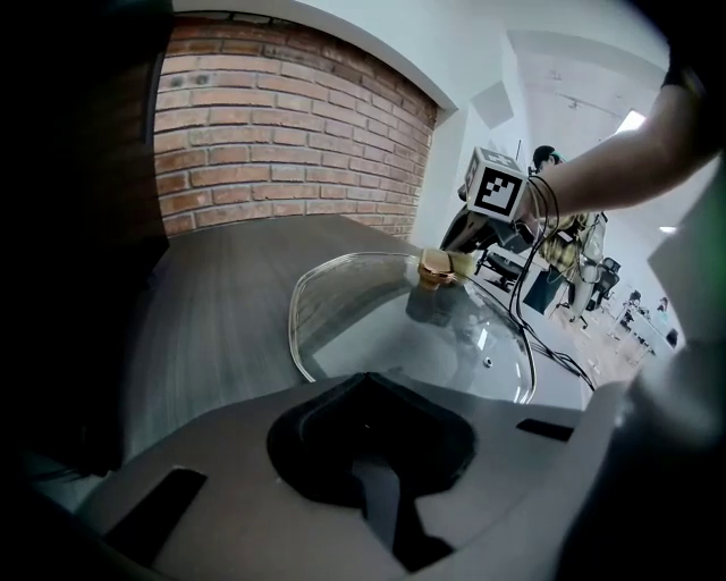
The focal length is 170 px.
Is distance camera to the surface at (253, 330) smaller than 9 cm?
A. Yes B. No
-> B.
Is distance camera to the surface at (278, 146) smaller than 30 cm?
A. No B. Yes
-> A.
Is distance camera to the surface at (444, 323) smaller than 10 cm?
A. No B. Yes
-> A.
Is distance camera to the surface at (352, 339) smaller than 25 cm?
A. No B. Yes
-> B.
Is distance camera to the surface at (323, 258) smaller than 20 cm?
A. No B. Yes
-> A.
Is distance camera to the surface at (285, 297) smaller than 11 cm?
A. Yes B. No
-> B.
